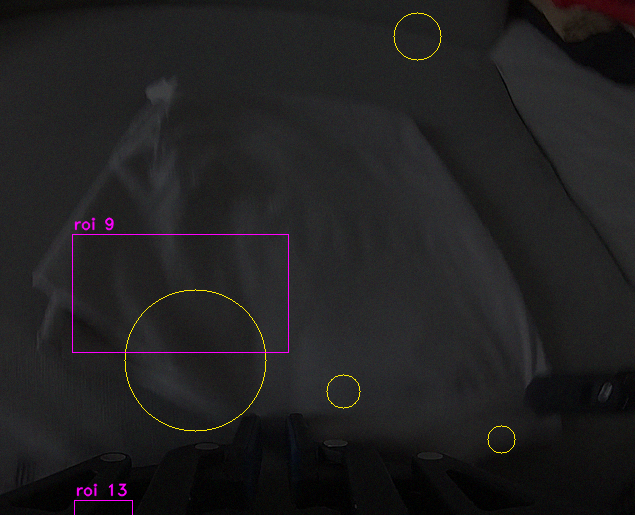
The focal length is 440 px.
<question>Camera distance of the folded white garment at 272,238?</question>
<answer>approx. 8.4 in</answer>
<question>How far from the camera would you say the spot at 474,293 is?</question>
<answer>approx. 8.7 in</answer>
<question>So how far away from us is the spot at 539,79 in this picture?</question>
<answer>approx. 19.6 in</answer>
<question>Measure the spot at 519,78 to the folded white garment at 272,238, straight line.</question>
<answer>approx. 19.5 in</answer>
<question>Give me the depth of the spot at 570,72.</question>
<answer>approx. 19.2 in</answer>
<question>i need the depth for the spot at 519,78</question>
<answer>approx. 20.5 in</answer>
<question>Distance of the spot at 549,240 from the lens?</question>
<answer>approx. 11.5 in</answer>
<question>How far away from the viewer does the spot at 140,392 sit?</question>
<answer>approx. 6.3 in</answer>
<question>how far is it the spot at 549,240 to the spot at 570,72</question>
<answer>approx. 14.2 in</answer>
